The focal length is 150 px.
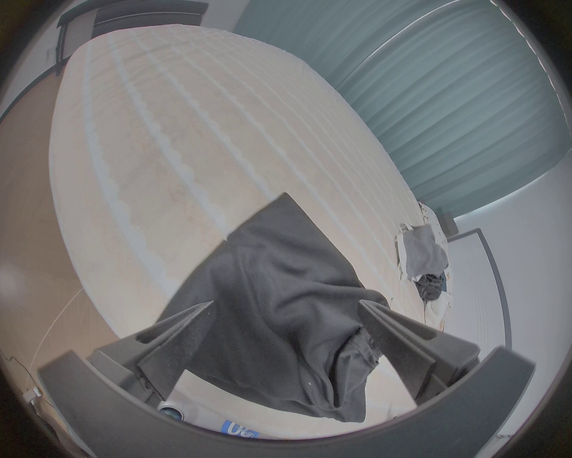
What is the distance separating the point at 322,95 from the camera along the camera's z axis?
0.552 m

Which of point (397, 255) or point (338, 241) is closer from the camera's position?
point (338, 241)

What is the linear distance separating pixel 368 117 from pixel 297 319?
5.390 ft

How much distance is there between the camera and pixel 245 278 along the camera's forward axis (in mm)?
126

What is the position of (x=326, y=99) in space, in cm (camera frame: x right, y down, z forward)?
(18.2, -58.0, 55.3)

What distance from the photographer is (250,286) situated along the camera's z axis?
0.413 ft

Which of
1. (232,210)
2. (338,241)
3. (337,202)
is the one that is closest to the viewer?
(232,210)

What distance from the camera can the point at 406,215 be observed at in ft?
1.948

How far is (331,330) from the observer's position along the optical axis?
0.154 m

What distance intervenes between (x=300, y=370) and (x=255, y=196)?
7.80 inches

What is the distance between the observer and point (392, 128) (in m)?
1.046

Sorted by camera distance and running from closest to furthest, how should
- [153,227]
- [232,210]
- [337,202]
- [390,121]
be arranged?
[153,227]
[232,210]
[337,202]
[390,121]

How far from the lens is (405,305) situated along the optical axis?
0.334 metres

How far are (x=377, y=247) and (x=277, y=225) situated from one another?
0.263 meters

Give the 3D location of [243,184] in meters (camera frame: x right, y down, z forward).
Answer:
(-0.050, -0.055, 0.179)

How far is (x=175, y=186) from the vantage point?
0.133m

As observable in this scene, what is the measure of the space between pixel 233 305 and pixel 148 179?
0.477ft

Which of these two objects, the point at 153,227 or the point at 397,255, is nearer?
the point at 153,227

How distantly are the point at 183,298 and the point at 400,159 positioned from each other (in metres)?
1.713

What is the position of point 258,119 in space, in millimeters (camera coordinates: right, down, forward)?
(-48, -193, 235)

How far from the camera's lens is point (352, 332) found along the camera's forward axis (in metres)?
0.169

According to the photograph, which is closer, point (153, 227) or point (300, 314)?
point (153, 227)

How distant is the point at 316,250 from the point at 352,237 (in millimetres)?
117
